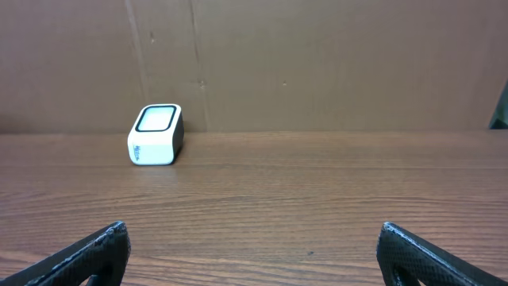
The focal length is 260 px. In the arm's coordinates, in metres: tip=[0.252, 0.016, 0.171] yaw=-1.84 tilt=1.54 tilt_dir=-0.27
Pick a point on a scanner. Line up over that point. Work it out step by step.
Scanner: at (156, 136)
Going straight down, the gripper lands: below the image
Gap right in the image: about -0.192 m
Gap up in the image: about 0.380 m
Image right, in the arm's axes = (cos(yaw), sin(yaw)) = (cos(-1.84), sin(-1.84)) = (-0.266, -0.964)
Image up, in the arm's axes = (-sin(yaw), cos(yaw)) = (0.964, -0.266)
Move = gap right * image right + gap up * image up = -0.192 * (-0.266, -0.964) + 0.380 * (0.964, -0.266) = (0.417, 0.084) m
Goal = tip + move = (0.252, 0.016) + (0.417, 0.084) = (0.669, 0.100) m
Distance to move = sqrt(0.417^2 + 0.084^2) = 0.425 m
Lined up already (within 0.02 m)? 0.425 >= 0.02, so no
